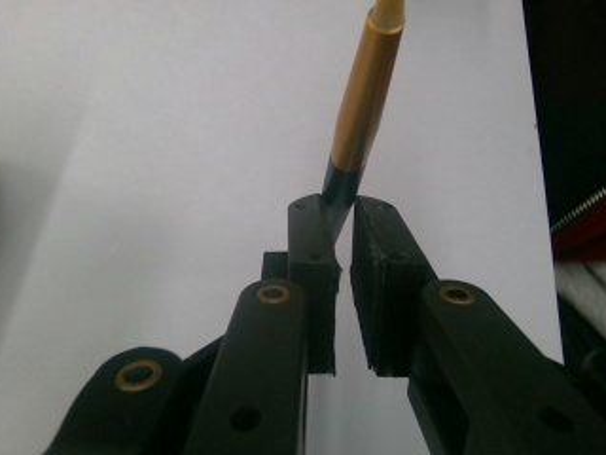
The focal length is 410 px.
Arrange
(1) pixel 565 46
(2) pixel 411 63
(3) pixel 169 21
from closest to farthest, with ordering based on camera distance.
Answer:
1. (3) pixel 169 21
2. (2) pixel 411 63
3. (1) pixel 565 46

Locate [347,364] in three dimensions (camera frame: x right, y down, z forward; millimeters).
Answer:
(21, 65, 195)

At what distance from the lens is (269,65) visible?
0.785 feet

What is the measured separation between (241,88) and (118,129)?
0.070 metres

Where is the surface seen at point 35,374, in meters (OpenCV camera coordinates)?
(-0.112, 0.061, 0.168)

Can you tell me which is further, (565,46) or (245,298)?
(565,46)

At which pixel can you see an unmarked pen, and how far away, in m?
(360, 114), 0.090 m

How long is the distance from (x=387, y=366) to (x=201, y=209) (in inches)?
5.62

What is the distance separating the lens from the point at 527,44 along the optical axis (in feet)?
0.951

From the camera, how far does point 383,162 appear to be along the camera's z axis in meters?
0.235

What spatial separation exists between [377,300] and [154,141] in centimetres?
16.9

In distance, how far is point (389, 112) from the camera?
24.6cm

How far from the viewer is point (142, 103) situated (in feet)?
0.708

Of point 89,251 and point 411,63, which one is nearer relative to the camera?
point 89,251

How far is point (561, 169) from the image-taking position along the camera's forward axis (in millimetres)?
264

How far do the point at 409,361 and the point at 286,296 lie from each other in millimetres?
30

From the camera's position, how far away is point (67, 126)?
20.4cm

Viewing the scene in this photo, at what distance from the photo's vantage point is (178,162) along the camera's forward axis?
21.0 centimetres
